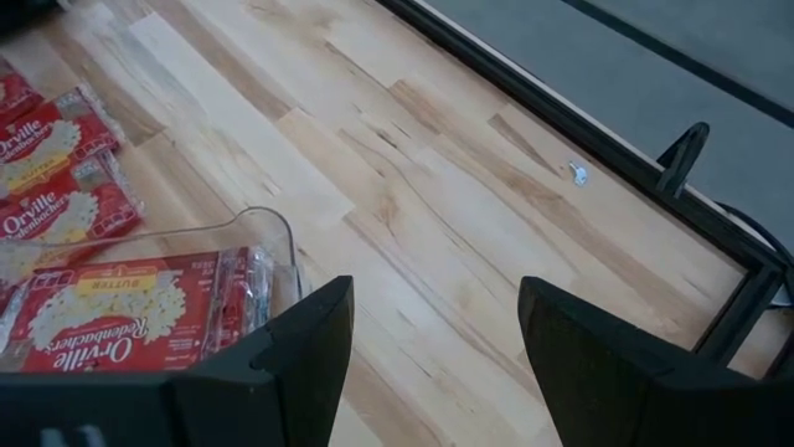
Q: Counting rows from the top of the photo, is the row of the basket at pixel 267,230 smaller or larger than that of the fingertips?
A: Smaller
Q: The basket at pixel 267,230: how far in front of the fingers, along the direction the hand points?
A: 29.1 cm
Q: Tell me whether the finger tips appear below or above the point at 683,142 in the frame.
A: Below
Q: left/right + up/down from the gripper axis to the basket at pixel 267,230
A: Left: 15.1 cm, then down: 9.5 cm
